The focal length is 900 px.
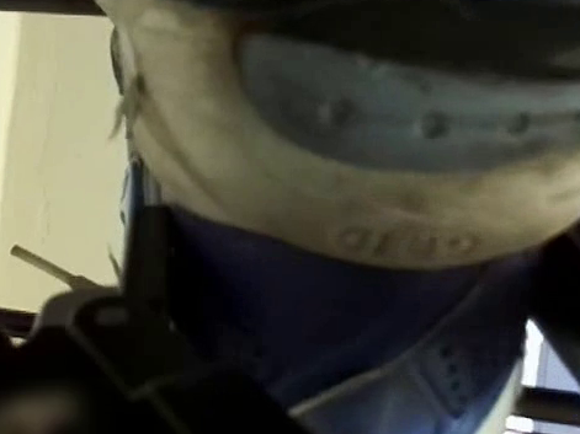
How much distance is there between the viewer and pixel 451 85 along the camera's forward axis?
127mm

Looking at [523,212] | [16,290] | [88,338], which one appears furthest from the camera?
[16,290]

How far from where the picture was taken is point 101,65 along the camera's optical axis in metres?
1.267

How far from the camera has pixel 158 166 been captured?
5.76 inches

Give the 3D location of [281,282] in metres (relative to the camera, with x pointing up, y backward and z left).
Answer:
(-0.010, -0.144, 0.002)

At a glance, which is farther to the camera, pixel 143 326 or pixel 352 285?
pixel 352 285

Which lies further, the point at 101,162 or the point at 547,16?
the point at 101,162

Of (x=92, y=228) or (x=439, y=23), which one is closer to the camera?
(x=439, y=23)

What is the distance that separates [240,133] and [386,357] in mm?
43

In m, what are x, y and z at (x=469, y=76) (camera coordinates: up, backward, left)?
(0.019, -0.127, -0.024)

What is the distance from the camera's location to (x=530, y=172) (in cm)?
13.5

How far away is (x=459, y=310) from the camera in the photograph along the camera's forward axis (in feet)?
0.485

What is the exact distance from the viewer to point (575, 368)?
152 millimetres

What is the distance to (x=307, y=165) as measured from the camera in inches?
5.30

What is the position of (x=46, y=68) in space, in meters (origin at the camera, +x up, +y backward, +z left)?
(0.212, -1.246, 0.348)

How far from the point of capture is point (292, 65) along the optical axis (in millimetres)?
128

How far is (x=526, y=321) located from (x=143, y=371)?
76mm

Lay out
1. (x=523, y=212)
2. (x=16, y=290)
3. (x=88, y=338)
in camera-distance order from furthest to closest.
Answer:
(x=16, y=290), (x=523, y=212), (x=88, y=338)

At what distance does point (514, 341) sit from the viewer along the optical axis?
0.512 feet

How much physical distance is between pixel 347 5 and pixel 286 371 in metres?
0.059

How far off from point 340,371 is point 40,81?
1172 millimetres

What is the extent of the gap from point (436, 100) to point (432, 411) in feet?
0.175

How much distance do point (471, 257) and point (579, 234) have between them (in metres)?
0.021
